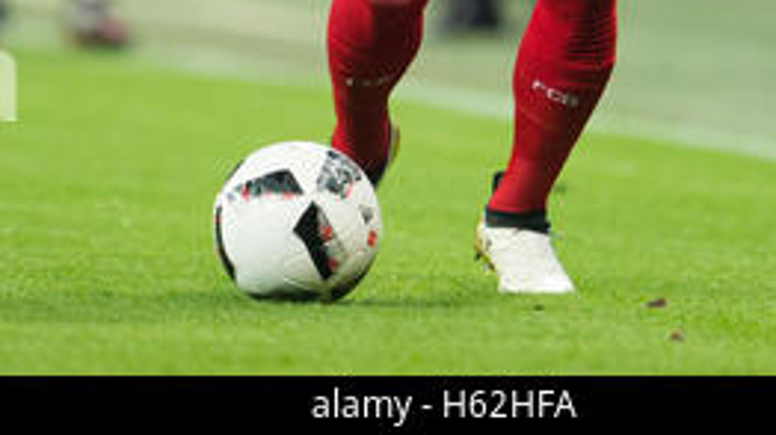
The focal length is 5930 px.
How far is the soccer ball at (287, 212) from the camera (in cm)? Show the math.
Opposite edges: (212, 223), (382, 223)
True size ≈ 26.9 cm
Size in pixels = 382 − 212 = 170 px
Depth = focal length × true size / size in pixels = 5930 × 26.9 / 170 = 938.3 cm
